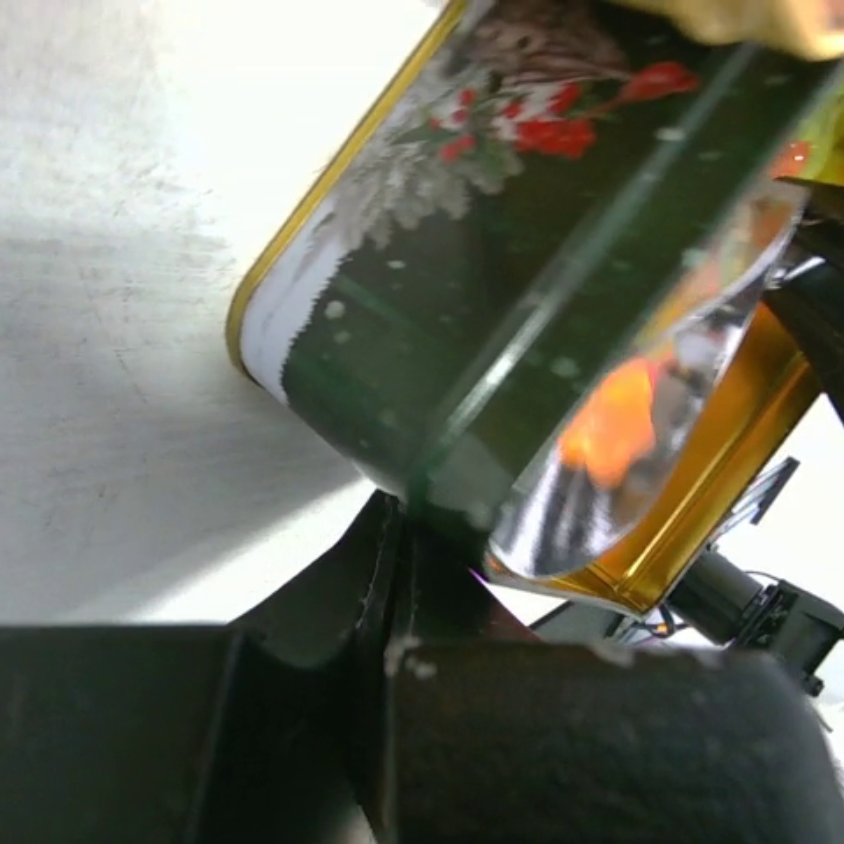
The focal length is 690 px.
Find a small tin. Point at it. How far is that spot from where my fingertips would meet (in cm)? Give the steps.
Where the fingertips would meet: at (405, 509), depth ≈ 14.9 cm
Small tin: at (512, 220), depth ≈ 8.7 cm
Forward = object depth - fingertip depth = 8.7 - 14.9 = -6.2 cm
Right of the fingertips ≈ 1.6 cm
Down from the fingertips ≈ -4.4 cm
Straight-line distance = √(forward² + right² + down²) = √((-6.2)² + 1.6² + (-4.4)²) = 7.8 cm
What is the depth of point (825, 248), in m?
0.175
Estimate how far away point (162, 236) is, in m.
0.090
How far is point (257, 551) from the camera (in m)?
0.145
